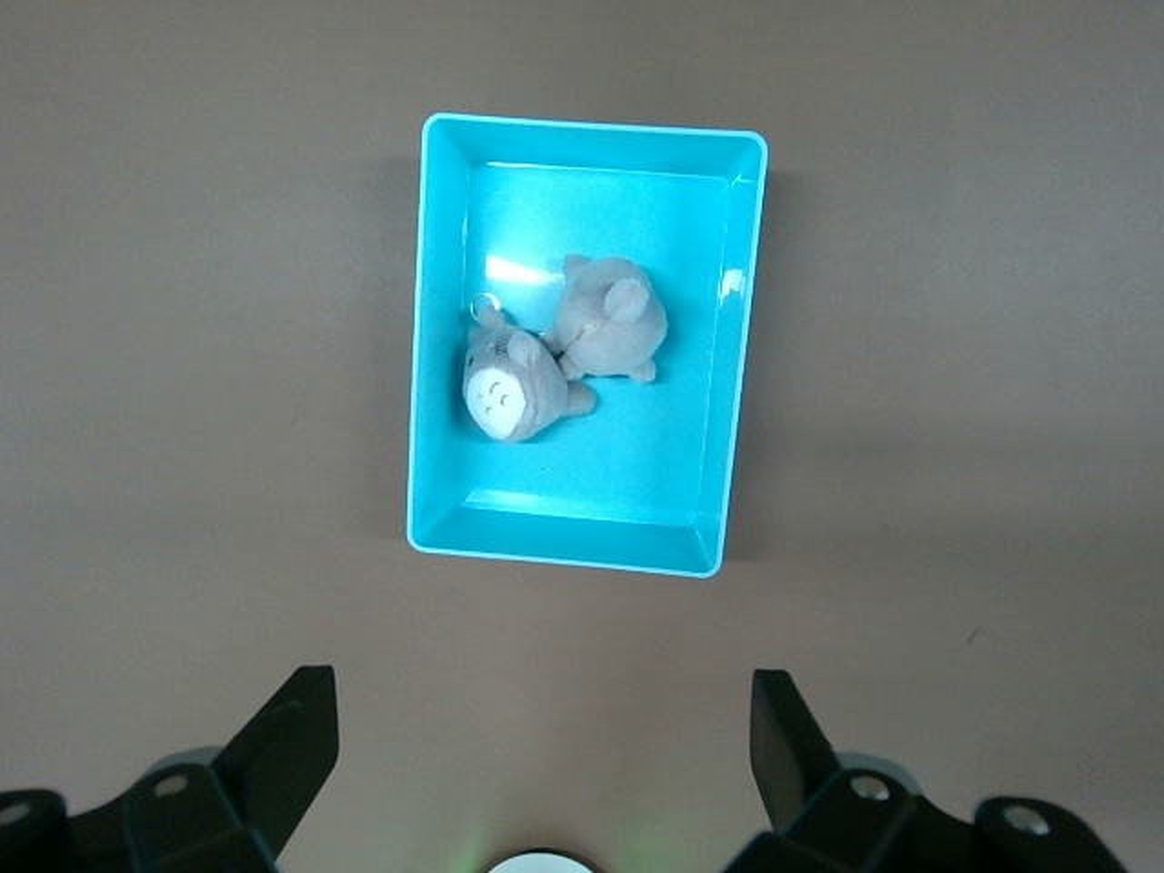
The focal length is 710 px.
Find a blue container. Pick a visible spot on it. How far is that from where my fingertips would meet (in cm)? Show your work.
Where the fingertips would meet: at (543, 710), depth ≈ 16.4 cm
Blue container: at (590, 130), depth ≈ 48.4 cm
Ahead = object depth − fingertip depth = 48.4 − 16.4 = 32.0 cm
Right of the fingertips ≈ 1.2 cm
Down from the fingertips ≈ -27.9 cm
Straight-line distance = √(ahead² + right² + down²) = √(32.0² + 1.2² + (-27.9)²) = 42.5 cm
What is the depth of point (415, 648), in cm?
66.1
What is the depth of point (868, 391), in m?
0.60
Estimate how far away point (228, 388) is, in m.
0.63
